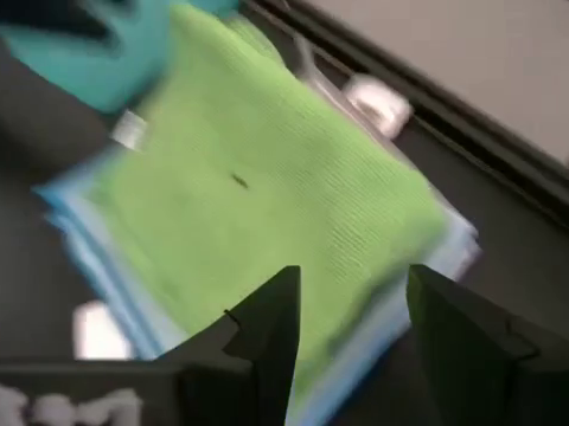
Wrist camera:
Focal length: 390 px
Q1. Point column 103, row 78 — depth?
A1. 0.335 meters

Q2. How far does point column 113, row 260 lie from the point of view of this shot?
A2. 0.250 meters

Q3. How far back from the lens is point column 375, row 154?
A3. 0.169 meters

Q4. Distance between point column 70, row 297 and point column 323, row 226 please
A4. 0.210 meters

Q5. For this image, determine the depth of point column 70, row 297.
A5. 0.287 meters

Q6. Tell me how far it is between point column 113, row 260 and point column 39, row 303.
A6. 0.089 meters

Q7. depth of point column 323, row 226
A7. 0.179 meters

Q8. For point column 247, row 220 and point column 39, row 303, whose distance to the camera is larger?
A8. point column 39, row 303

